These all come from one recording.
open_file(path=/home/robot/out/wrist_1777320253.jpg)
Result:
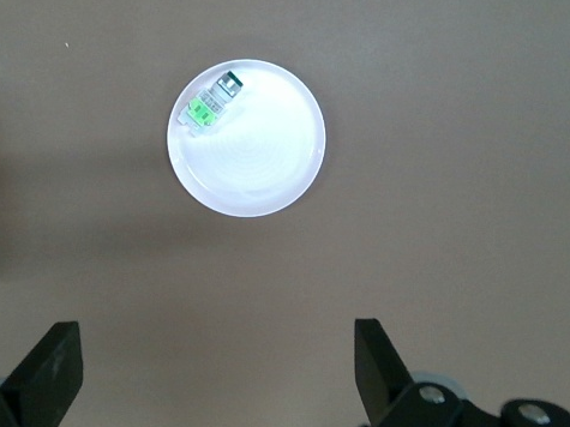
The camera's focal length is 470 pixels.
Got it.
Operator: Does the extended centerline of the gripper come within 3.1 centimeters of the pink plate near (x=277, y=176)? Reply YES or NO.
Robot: NO
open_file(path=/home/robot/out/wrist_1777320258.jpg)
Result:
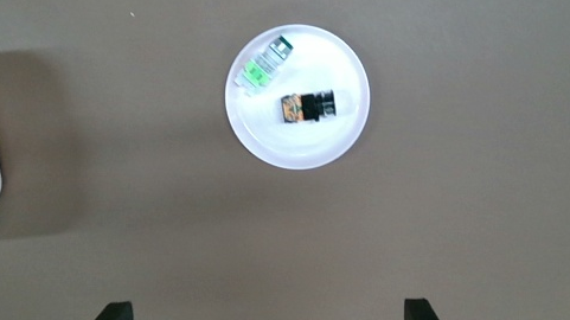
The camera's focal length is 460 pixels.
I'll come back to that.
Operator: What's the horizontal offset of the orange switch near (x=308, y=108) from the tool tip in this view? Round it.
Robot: right by 3 centimeters
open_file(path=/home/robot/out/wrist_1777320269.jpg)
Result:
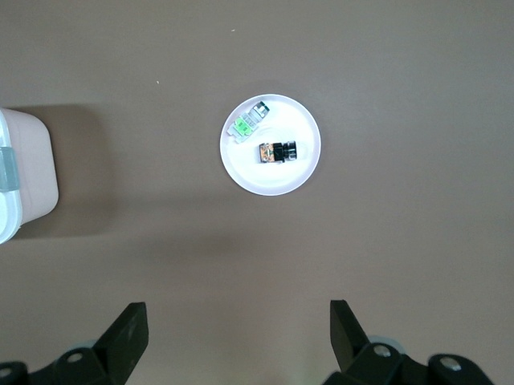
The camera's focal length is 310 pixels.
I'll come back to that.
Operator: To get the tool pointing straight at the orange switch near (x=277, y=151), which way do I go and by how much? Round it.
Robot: right by 5 centimeters / up by 9 centimeters
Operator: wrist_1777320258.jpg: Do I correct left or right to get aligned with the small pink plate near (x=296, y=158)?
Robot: right
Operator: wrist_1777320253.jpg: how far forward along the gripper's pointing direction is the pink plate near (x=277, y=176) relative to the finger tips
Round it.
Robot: 40 centimeters
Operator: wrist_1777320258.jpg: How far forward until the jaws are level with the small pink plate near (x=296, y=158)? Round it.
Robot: 45 centimeters
